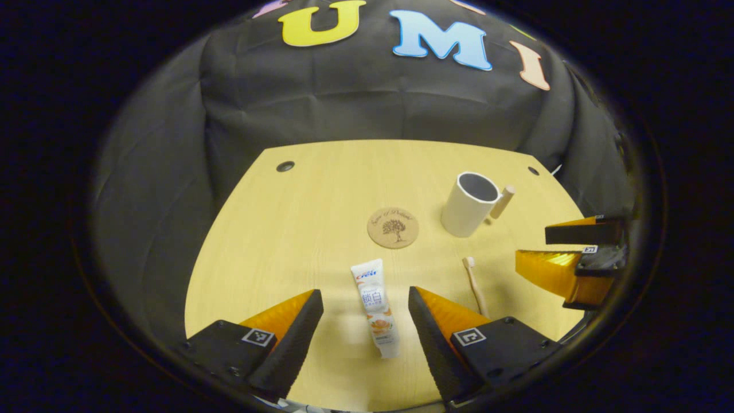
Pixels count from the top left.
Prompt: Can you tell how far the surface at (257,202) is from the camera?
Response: Around 39.4cm.

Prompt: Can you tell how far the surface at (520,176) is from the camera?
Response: Around 46.4cm.

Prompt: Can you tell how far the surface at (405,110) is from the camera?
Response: Around 54.6cm.

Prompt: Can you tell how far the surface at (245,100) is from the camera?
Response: Around 43.7cm.

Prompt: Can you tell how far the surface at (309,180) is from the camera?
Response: Around 44.8cm.

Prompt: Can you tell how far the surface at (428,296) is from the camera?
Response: Around 12.4cm.

